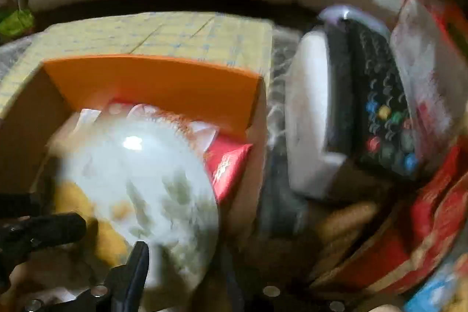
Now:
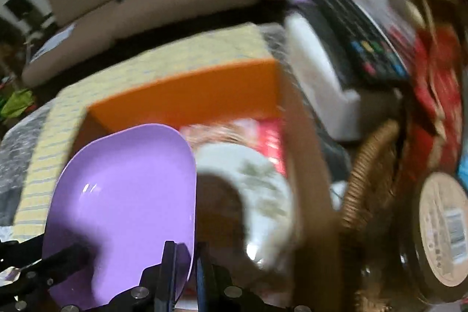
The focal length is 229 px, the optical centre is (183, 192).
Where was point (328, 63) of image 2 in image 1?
[327, 106]
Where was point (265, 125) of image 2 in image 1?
[223, 142]
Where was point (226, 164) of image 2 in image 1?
[159, 173]
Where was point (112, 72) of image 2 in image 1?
[100, 24]
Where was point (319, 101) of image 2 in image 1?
[297, 140]
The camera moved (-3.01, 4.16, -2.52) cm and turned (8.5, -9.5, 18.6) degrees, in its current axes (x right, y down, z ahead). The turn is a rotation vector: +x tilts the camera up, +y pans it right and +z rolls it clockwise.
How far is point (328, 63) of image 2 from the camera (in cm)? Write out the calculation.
Match in image 1: (327, 106)
Lens distortion: too large to triangulate
Estimated depth ≈ 16.0 cm
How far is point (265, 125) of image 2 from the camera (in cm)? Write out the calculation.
Match in image 1: (223, 142)
Lens distortion: too large to triangulate
Estimated depth ≈ 23.2 cm
